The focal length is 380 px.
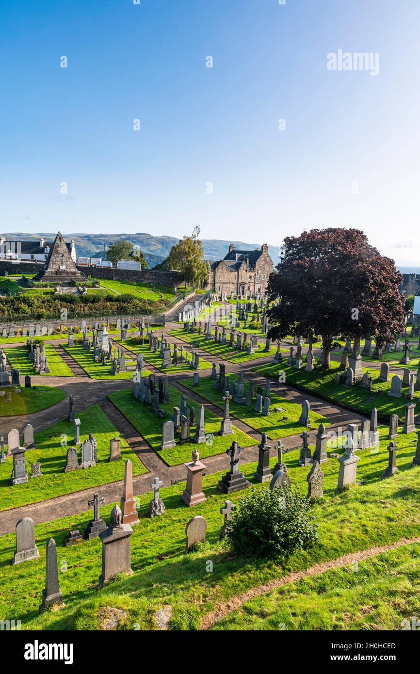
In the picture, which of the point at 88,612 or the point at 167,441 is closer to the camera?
the point at 88,612

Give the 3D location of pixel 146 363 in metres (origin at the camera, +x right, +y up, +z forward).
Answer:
(-5.60, -2.36, 33.47)

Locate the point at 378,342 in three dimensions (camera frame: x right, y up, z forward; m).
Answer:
(14.48, -0.48, 32.78)

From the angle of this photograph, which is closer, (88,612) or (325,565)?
(88,612)

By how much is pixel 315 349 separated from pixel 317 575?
3240 centimetres

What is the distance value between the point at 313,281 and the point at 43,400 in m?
19.7

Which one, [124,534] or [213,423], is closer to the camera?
[124,534]

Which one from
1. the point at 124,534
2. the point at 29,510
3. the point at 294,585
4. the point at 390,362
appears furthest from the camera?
the point at 390,362

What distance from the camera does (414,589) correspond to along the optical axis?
278 inches

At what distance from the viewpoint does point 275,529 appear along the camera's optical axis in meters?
8.25

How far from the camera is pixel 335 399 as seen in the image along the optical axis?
2450 cm

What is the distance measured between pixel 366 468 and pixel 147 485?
28.9 ft

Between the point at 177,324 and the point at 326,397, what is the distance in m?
31.4

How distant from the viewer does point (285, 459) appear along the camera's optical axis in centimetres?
1695

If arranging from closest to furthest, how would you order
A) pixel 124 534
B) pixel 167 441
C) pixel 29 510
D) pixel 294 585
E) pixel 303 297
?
pixel 294 585 < pixel 124 534 < pixel 29 510 < pixel 167 441 < pixel 303 297

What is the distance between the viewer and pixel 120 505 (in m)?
12.6

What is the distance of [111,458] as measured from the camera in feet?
54.1

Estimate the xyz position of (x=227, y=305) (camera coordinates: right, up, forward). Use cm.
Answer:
(313, 568, 6931)

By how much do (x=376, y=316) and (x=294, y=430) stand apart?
10213mm

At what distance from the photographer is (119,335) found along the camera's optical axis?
4416 centimetres

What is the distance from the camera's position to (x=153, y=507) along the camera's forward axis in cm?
1275

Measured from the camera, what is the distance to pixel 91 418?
2100cm
